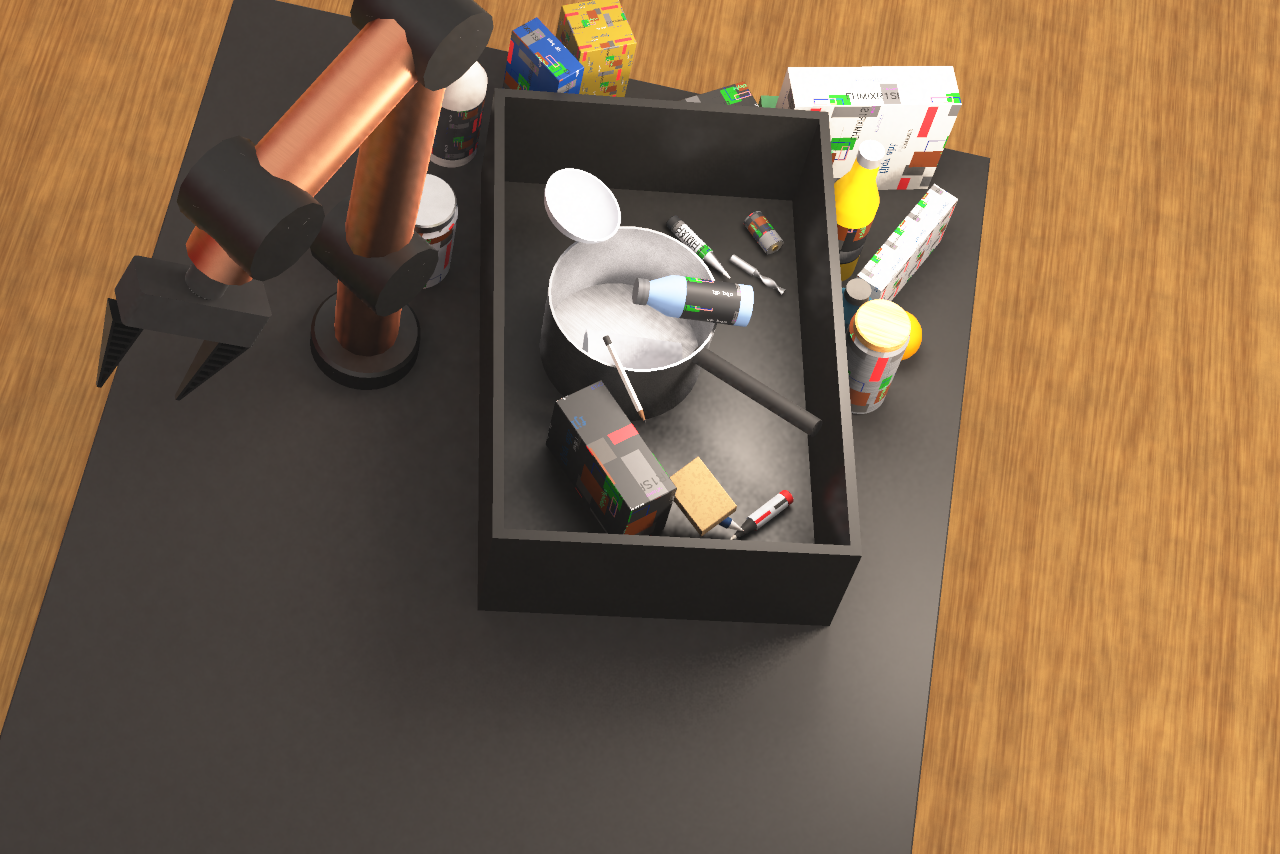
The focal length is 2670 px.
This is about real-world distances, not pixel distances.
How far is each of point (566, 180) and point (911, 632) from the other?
0.658 m

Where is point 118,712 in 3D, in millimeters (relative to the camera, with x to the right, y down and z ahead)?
(-556, 304, 2841)

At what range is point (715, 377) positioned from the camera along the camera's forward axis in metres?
3.166

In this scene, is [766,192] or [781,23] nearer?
[766,192]

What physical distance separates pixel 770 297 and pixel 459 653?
62.0 cm

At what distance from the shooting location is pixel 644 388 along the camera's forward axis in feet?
10.017

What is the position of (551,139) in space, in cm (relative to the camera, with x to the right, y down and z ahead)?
(-10.6, -34.5, 319.7)

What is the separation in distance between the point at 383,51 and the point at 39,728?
0.816m

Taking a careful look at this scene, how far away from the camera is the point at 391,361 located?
3074mm

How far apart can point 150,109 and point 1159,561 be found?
69.10 inches

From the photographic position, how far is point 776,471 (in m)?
3.112

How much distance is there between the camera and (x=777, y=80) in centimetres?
451.1

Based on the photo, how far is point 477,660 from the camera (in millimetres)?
2934

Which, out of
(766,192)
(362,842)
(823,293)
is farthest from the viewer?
(766,192)

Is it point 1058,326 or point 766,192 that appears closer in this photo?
point 766,192

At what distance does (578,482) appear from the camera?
304.4cm

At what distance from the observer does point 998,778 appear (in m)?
3.900
